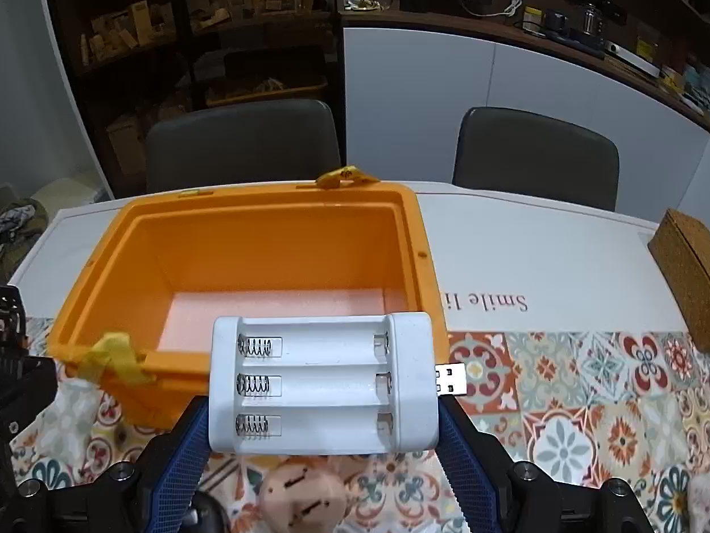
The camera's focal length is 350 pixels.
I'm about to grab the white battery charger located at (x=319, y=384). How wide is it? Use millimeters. Approx. 46 millimeters
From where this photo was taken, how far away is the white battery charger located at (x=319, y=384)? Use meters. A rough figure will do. Approx. 0.11 meters
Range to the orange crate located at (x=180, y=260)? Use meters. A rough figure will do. Approx. 0.37 meters
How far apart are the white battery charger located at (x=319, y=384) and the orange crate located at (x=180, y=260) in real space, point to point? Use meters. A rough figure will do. Approx. 0.31 meters
